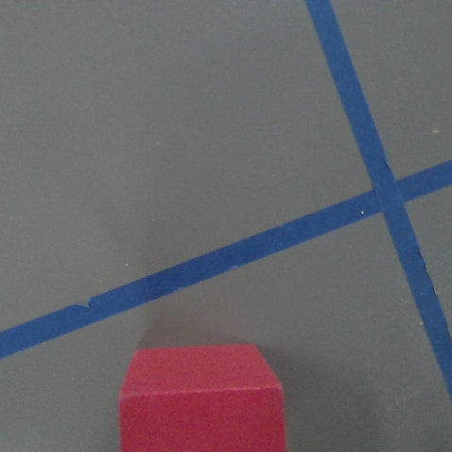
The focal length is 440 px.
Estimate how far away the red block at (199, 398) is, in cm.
13.0
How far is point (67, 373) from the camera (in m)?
0.18
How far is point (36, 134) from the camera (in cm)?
17.7
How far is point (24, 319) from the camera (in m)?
0.18
